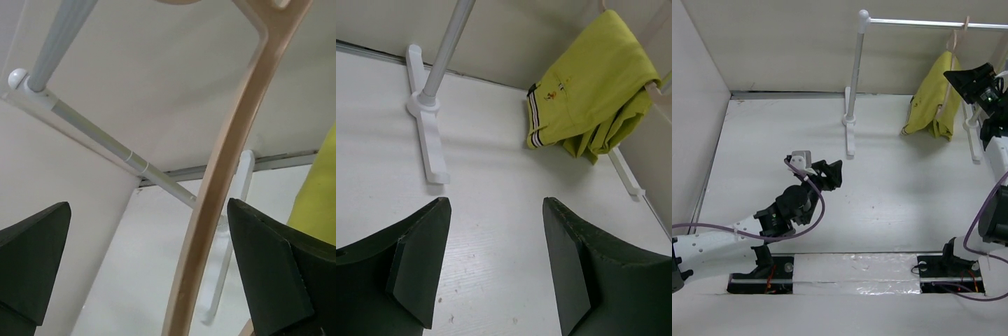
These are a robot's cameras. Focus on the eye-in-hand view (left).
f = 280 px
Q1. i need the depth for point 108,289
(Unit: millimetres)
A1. approximately 834 millimetres

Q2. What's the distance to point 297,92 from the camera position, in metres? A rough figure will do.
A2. approximately 0.45 metres

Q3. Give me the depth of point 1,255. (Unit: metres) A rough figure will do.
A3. approximately 0.08 metres

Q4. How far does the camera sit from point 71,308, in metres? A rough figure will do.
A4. approximately 0.92 metres

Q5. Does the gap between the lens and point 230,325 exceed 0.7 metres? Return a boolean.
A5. false

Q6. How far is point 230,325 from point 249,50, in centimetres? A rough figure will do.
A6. approximately 45 centimetres

